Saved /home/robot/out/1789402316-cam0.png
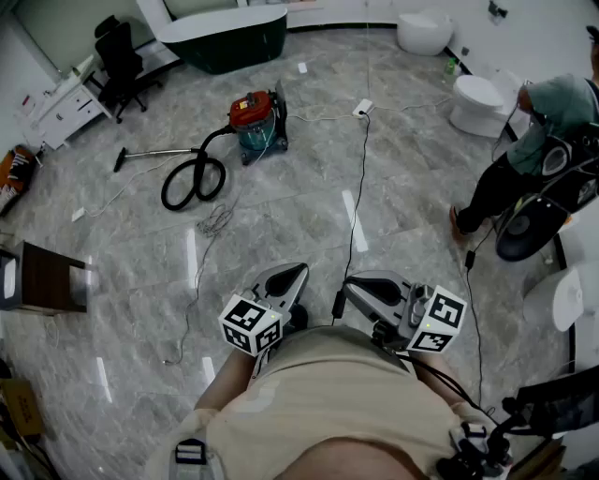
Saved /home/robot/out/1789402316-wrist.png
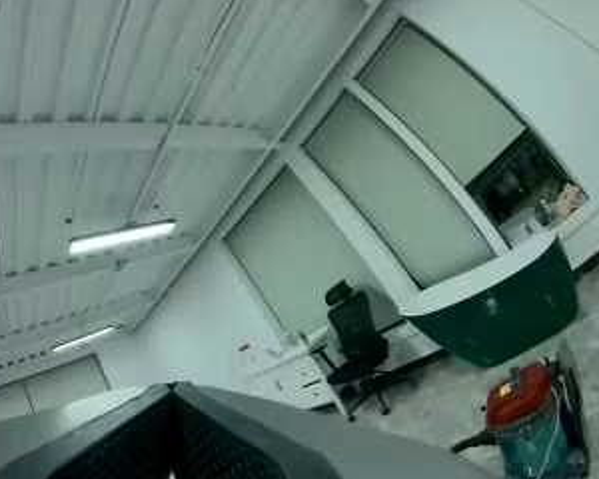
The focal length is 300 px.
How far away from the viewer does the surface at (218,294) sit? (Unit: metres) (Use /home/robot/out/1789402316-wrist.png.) 4.39 meters.
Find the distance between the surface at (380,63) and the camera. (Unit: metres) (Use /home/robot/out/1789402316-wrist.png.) 2.89 meters.
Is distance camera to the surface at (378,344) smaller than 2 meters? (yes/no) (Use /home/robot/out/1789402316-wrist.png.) No.
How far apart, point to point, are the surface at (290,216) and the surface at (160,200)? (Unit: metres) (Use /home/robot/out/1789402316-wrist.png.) 1.55 meters.
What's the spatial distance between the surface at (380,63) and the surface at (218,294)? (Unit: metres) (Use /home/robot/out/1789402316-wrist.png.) 3.56 meters.
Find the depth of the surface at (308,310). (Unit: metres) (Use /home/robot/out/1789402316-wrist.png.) 3.85 meters.
